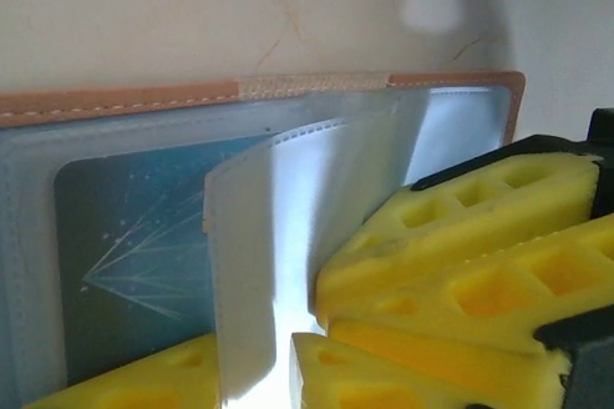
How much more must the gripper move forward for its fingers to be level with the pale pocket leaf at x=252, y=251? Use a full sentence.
The fingertips would come level with the pale pocket leaf at x=252, y=251 after a forward move of 0.8 cm.
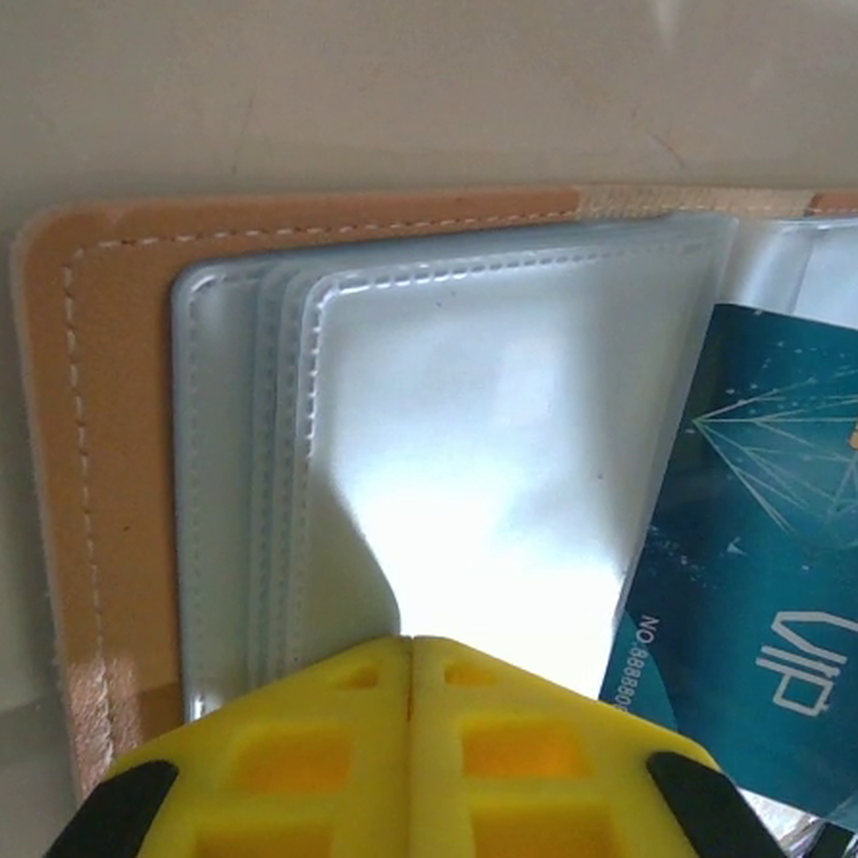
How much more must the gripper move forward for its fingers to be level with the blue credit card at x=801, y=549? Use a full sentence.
The fingertips would come level with the blue credit card at x=801, y=549 after a forward move of 1.9 cm.
